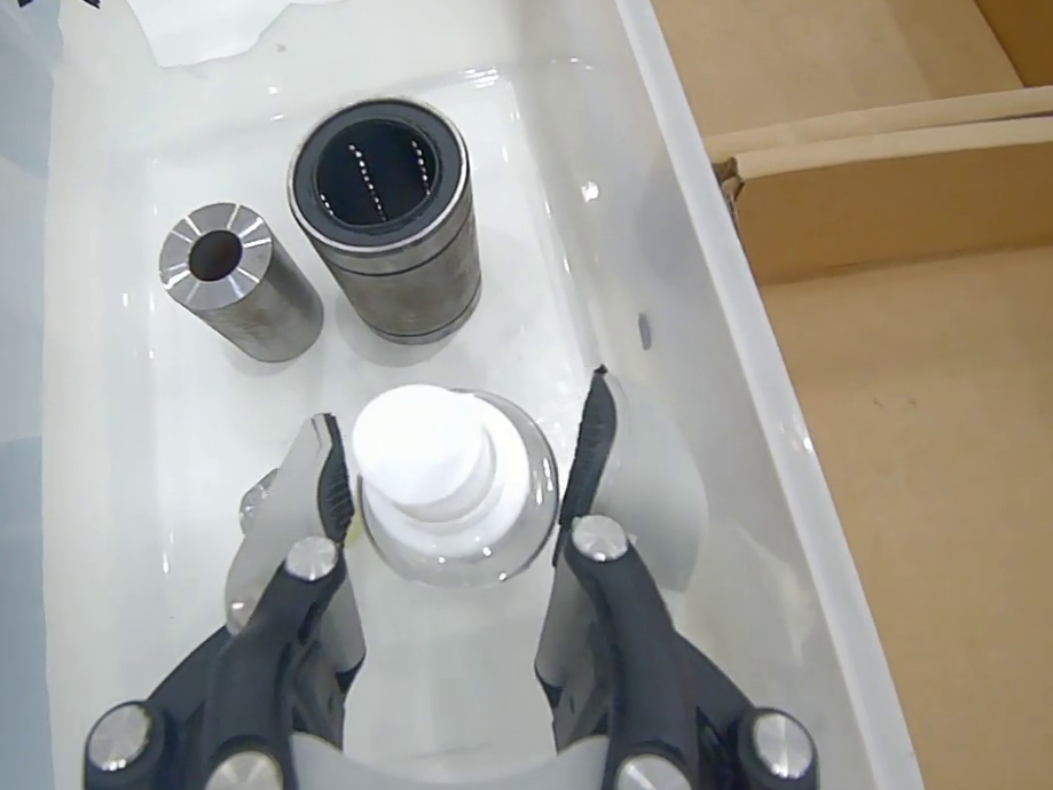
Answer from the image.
How wide is the steel cylinder at [246, 291], for grasping purposes? (Unit: cm) Number only.

3.5

Please, the length of the steel cylinder at [246, 291]? (Unit: cm) Number only.

5.9

which is deeper the steel cylinder at [246, 291] or the larger dark bearing sleeve at [399, 237]

steel cylinder

